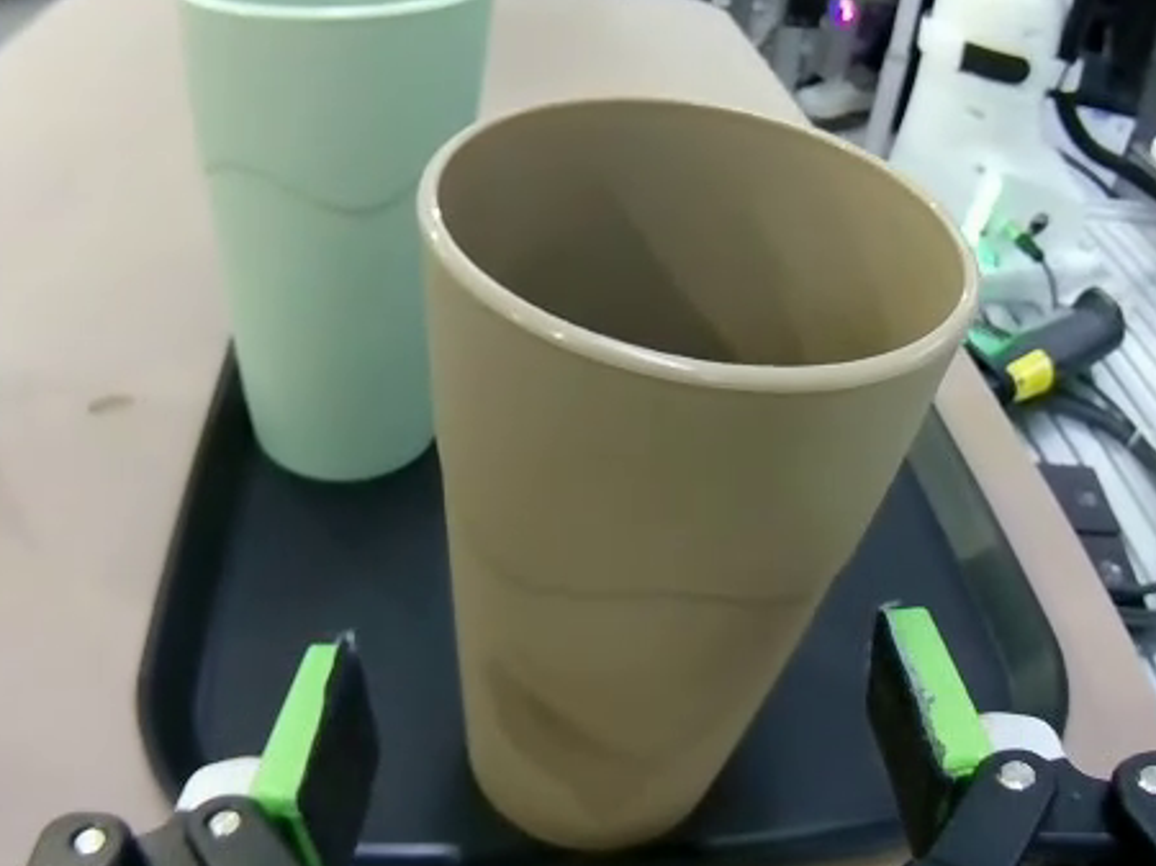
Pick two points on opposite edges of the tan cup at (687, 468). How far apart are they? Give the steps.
Physical span ≈ 7.1 cm
Edge pixels: (446, 488), (904, 451)
Span in the image = √((904 - 446)² + (488 - 451)²) = 459 px
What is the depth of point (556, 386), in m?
0.11
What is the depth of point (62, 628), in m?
0.24
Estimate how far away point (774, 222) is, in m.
0.17
